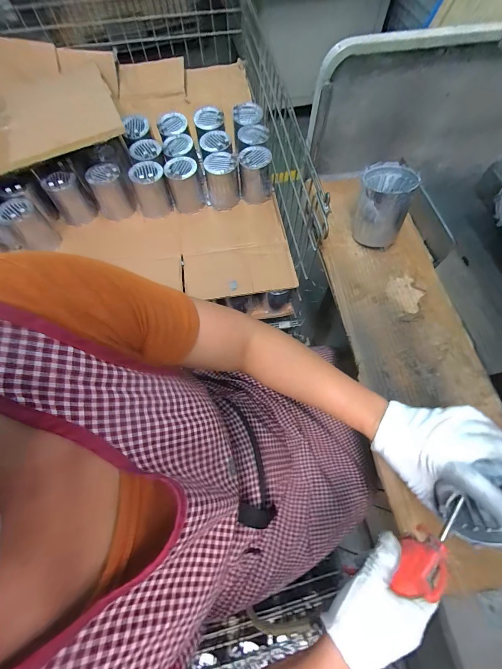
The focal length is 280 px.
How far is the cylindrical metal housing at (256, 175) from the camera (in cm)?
79.8
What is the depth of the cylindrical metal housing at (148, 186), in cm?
78.7
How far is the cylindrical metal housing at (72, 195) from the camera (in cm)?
76.7
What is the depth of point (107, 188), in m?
0.74
